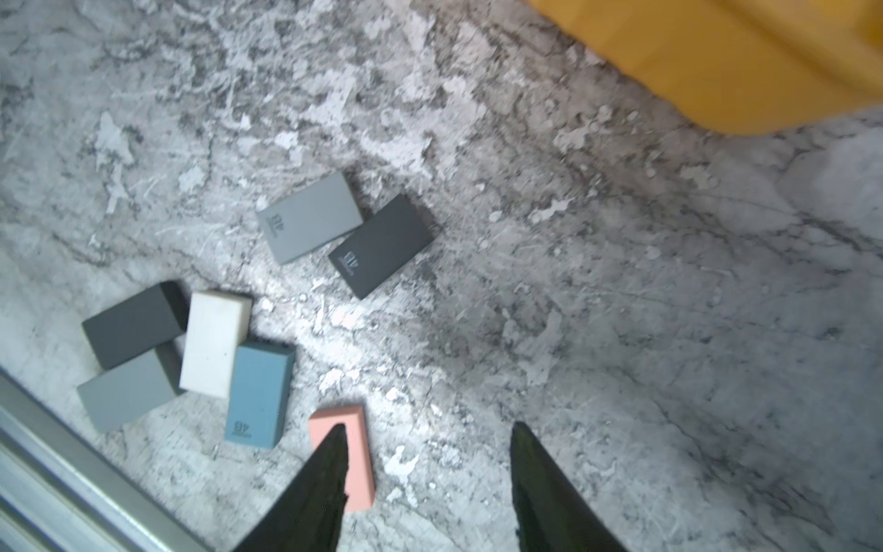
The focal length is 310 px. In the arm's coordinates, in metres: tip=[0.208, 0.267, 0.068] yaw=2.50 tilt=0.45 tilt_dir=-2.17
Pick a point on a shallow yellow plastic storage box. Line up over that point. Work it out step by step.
Shallow yellow plastic storage box: at (759, 66)
Where the gripper would land: (434, 375)
Offset right in the picture ≈ 0.097 m
Offset up in the picture ≈ 0.109 m
Picture right, in the arm's axes = (cos(yaw), sin(yaw)) = (cos(2.50), sin(2.50)) = (-0.801, 0.598)
Picture up, in the arm's axes = (-sin(yaw), cos(yaw)) = (-0.598, -0.801)
Move = offset right * picture right + offset up * picture up = 0.097 * (-0.801, 0.598) + 0.109 * (-0.598, -0.801) = (-0.143, -0.029) m
New position = tip + move = (0.208, 0.267) + (-0.143, -0.029) = (0.065, 0.238) m
Distance to move = sqrt((-0.143)^2 + (-0.029)^2) = 0.146 m
Lined up already (within 0.02 m)? 0.146 >= 0.02, so no
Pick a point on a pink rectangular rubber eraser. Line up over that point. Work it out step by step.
Pink rectangular rubber eraser: at (360, 472)
Where the gripper would land: (434, 375)
Offset right in the picture ≈ -0.035 m
Offset up in the picture ≈ -0.042 m
Picture right, in the arm's axes = (cos(yaw), sin(yaw)) = (cos(2.50), sin(2.50)) = (-0.801, 0.598)
Picture up, in the arm's axes = (-sin(yaw), cos(yaw)) = (-0.598, -0.801)
Move = offset right * picture right + offset up * picture up = -0.035 * (-0.801, 0.598) + (-0.042) * (-0.598, -0.801) = (0.053, 0.013) m
New position = tip + move = (0.208, 0.267) + (0.053, 0.013) = (0.261, 0.280) m
Distance to move = sqrt(0.053^2 + 0.013^2) = 0.055 m
Lined up already (within 0.02 m)? 0.055 >= 0.02, so no
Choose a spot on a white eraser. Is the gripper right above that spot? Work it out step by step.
White eraser: at (219, 311)
Where the gripper would land: (434, 375)
Offset right in the picture ≈ -0.102 m
Offset up in the picture ≈ 0.030 m
Picture right, in the arm's axes = (cos(yaw), sin(yaw)) = (cos(2.50), sin(2.50)) = (-0.801, 0.598)
Picture up, in the arm's axes = (-sin(yaw), cos(yaw)) = (-0.598, -0.801)
Move = offset right * picture right + offset up * picture up = -0.102 * (-0.801, 0.598) + 0.030 * (-0.598, -0.801) = (0.064, -0.085) m
New position = tip + move = (0.208, 0.267) + (0.064, -0.085) = (0.272, 0.182) m
Distance to move = sqrt(0.064^2 + (-0.085)^2) = 0.106 m
Lined up (within 0.02 m)? 0.106 >= 0.02, so no
